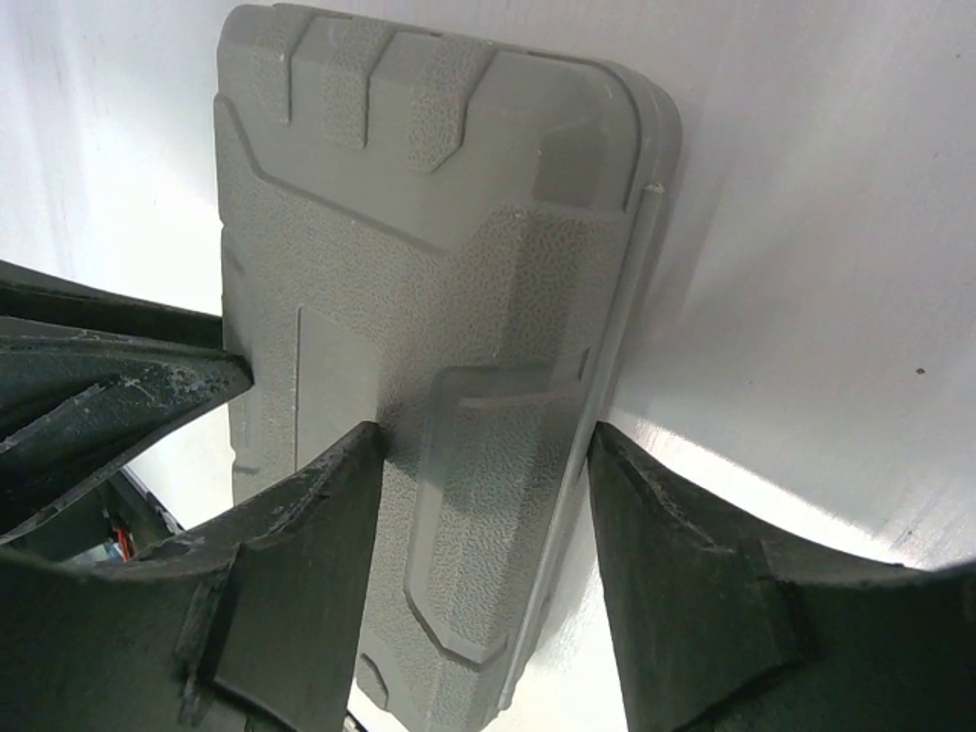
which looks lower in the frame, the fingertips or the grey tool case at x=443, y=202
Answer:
the fingertips
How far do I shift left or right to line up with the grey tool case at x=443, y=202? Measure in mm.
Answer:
left: 8
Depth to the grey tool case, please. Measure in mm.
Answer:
116
